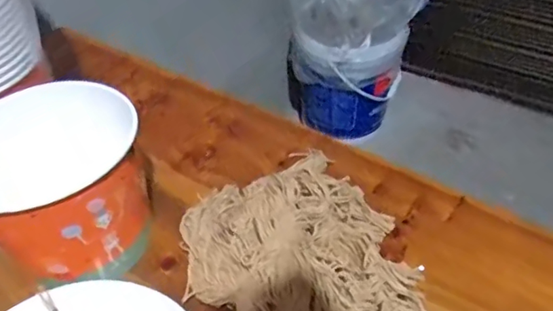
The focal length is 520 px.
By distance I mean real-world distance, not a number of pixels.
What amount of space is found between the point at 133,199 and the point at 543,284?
0.375 meters

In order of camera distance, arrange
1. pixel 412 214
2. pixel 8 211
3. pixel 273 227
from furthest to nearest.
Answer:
pixel 412 214
pixel 273 227
pixel 8 211

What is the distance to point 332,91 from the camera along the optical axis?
4.886 feet

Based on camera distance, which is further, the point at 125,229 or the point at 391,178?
the point at 391,178

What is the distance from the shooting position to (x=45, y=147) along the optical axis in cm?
44.8

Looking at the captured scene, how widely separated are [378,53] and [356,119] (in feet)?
0.690

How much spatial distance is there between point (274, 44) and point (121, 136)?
1213 mm

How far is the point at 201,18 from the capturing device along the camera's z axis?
165.0 centimetres

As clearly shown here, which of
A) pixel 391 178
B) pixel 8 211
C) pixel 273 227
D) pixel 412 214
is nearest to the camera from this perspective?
pixel 8 211

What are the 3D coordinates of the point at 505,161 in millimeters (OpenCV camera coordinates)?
(738, 21, 1675)

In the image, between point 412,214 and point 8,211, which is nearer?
point 8,211

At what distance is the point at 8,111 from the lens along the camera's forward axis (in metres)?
0.475

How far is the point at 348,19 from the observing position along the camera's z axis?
1526 millimetres

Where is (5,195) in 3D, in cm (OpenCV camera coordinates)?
(-21.1, 3.2, 40.9)

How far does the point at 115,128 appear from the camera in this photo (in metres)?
0.459

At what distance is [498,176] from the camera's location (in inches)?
63.80

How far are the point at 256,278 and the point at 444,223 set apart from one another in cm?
20.4

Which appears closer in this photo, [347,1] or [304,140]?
[304,140]

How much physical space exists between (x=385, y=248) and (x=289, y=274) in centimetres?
12.0

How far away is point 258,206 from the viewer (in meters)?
0.473

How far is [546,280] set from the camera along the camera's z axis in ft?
1.514

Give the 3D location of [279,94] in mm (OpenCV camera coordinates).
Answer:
(10, -200, 1706)

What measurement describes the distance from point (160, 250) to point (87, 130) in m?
0.142
